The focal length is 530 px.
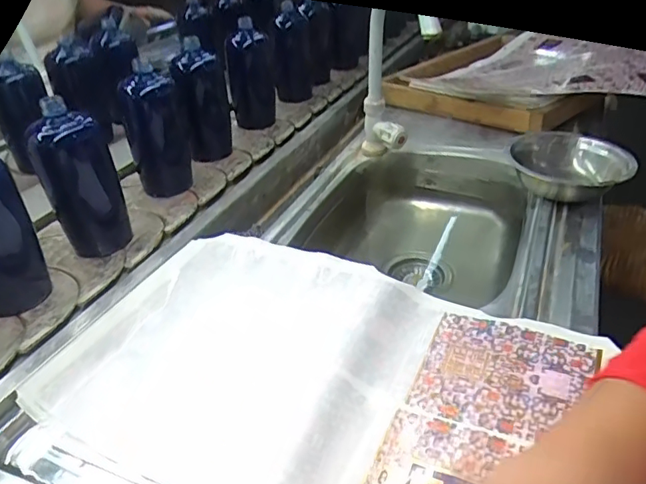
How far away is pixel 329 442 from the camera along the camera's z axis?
0.417 m

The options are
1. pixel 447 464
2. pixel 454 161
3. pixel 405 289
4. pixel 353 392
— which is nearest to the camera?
pixel 447 464

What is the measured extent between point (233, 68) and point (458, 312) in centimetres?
65.8

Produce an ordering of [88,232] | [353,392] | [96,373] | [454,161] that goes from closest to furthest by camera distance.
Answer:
[353,392]
[96,373]
[88,232]
[454,161]

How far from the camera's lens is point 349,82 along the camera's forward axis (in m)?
1.250

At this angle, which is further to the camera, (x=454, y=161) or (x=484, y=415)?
(x=454, y=161)

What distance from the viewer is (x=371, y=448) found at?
0.422 metres

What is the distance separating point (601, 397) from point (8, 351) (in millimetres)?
522

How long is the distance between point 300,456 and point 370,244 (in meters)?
0.687

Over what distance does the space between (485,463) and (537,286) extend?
0.240 m

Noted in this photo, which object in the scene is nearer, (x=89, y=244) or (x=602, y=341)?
(x=602, y=341)

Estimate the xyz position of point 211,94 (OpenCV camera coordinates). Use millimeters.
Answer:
(-181, -241, 861)

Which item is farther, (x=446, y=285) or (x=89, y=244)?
(x=446, y=285)

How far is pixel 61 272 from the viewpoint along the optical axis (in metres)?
0.643

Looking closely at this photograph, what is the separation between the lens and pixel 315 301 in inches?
22.58

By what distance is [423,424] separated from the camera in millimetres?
429

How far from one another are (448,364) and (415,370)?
30mm

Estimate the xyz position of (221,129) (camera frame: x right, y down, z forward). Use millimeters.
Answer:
(-173, -191, 897)

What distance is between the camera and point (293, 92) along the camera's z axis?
1133 mm

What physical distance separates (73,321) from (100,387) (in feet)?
0.298

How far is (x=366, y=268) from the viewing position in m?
0.578

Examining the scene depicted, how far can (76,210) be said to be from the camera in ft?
2.101

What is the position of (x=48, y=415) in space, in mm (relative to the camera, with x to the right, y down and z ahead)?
(-247, 157, 475)
